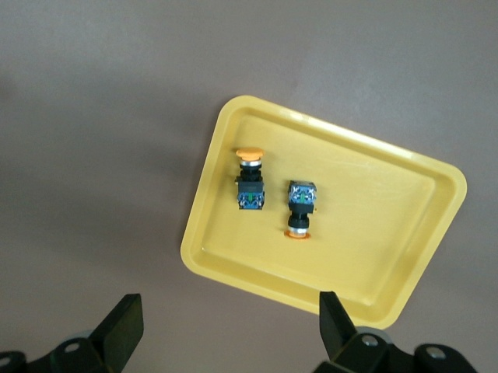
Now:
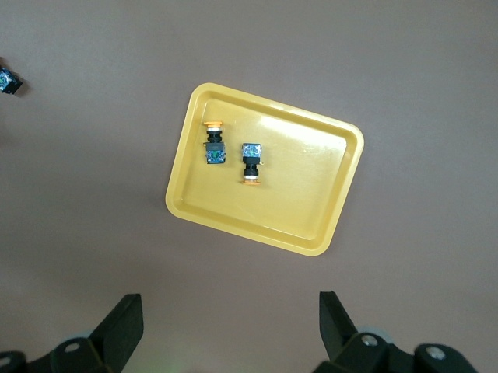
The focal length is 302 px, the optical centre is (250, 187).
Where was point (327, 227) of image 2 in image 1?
[398, 297]
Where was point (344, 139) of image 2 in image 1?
[433, 181]
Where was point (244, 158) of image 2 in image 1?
[292, 204]
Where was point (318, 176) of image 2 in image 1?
[390, 227]
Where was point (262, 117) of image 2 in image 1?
[319, 145]
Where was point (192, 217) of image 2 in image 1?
[216, 274]
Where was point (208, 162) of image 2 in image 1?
[241, 206]
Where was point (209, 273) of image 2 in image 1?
[234, 336]
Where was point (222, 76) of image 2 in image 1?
[265, 83]
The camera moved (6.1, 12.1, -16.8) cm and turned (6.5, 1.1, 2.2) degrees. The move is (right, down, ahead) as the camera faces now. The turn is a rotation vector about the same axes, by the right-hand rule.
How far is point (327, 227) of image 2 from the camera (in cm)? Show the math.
In image 1: (398, 297)
Lens distortion: small
Corrected for the turn = (398, 297) rotated by (-6.5, -1.1, -2.2) degrees = (403, 330)
Parallax in y = 330 − 227 = 103 px
Pixels from centre = 330 − 187 = 143 px
Depth = (focal length × move down − pixels from centre × move ahead) / parallax = (302 × 12.1 − 143 × (-16.8)) / 103 = (3654.2 − (-2402.4)) / 103 = 6056.6 / 103 = 58.8 cm
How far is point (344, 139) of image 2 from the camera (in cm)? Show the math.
In image 1: (433, 181)
Lens distortion: small
Corrected for the turn = (433, 181) rotated by (-6.5, -1.1, -2.2) degrees = (426, 208)
Parallax in x = 426 − 344 = 82 px
Pixels from centre = 426 − 250 = 176 px
Depth = (focal length × move right − pixels from centre × move ahead) / parallax = (302 × 6.1 − 176 × (-16.8)) / 82 = (1842.2 − (-2956.8)) / 82 = 4799 / 82 = 58.5 cm
